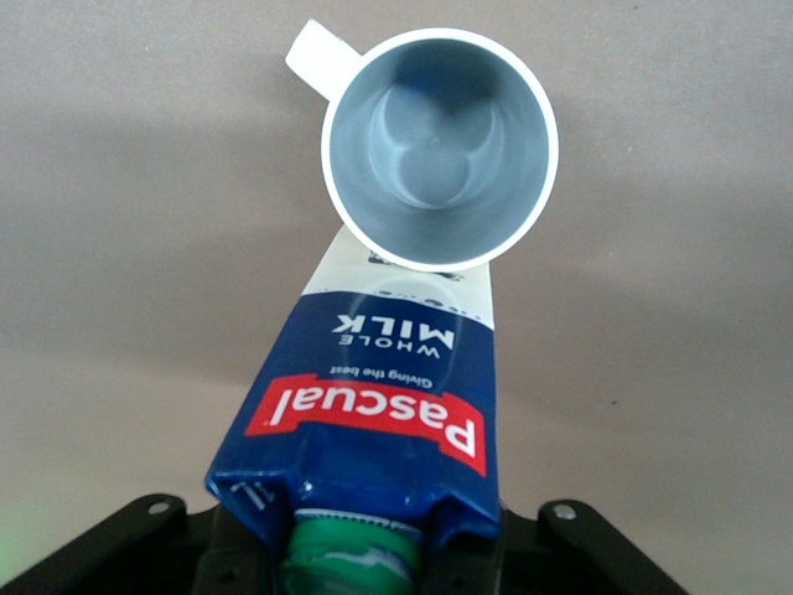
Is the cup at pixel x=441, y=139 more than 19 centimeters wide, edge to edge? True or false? false
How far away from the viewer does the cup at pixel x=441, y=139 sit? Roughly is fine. 25 centimeters
